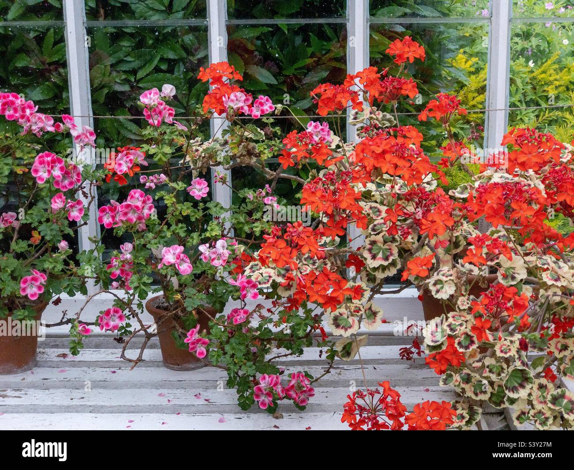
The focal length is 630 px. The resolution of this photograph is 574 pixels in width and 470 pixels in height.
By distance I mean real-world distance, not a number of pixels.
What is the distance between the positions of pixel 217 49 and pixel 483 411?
1784 mm

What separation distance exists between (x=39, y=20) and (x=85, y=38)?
0.20m

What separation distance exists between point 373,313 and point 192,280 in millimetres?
782

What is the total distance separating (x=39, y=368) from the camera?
8.35 feet

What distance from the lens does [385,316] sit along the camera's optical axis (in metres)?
2.84

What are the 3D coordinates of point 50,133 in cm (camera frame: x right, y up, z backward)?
(-103, 45, -276)

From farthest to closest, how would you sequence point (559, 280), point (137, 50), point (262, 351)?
point (137, 50), point (262, 351), point (559, 280)

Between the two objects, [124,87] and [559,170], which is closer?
[559,170]

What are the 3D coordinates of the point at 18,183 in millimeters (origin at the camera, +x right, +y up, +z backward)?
(-1057, 203, -2484)

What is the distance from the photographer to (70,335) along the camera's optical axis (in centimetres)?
221

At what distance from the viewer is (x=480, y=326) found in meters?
1.64

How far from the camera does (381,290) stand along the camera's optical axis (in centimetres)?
280

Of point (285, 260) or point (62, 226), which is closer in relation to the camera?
point (285, 260)

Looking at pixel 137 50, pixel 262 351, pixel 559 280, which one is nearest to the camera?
pixel 559 280

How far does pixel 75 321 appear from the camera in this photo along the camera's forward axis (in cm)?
224

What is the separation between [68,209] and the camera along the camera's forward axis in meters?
2.34

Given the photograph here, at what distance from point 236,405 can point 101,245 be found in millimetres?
847

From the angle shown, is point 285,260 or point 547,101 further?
point 547,101

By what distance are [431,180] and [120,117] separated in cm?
137

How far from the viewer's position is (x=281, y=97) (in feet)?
9.05

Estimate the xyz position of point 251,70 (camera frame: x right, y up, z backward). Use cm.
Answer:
(-15, 71, -273)

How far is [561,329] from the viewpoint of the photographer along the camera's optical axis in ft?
5.87

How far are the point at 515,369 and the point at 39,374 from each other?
5.86 feet
